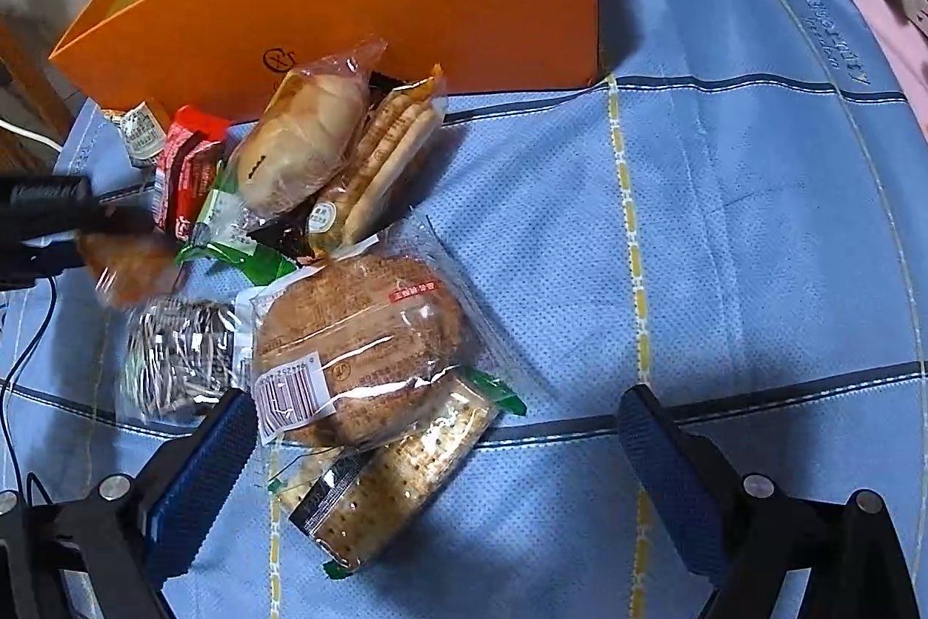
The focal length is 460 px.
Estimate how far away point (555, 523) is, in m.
0.15
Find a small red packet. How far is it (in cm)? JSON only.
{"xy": [192, 150], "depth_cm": 22.6}
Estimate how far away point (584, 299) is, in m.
0.18
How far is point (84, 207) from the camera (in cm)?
17.5
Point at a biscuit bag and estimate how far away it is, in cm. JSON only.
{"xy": [409, 113], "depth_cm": 19.9}
